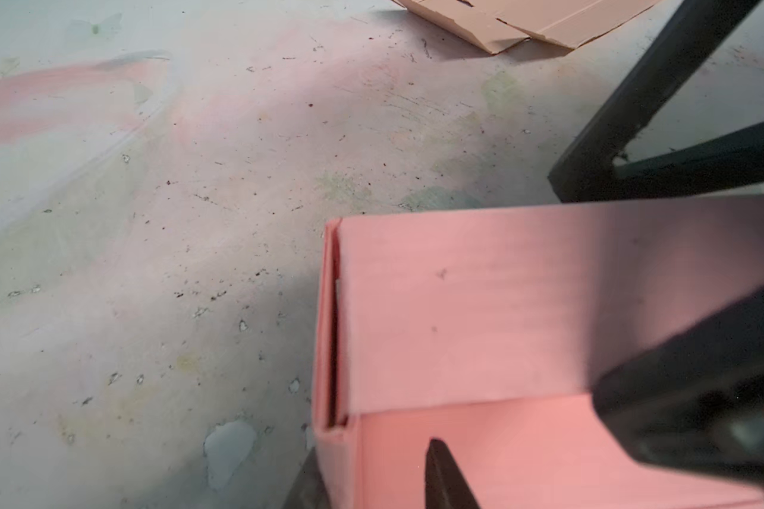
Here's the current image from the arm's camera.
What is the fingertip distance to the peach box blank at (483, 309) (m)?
0.048
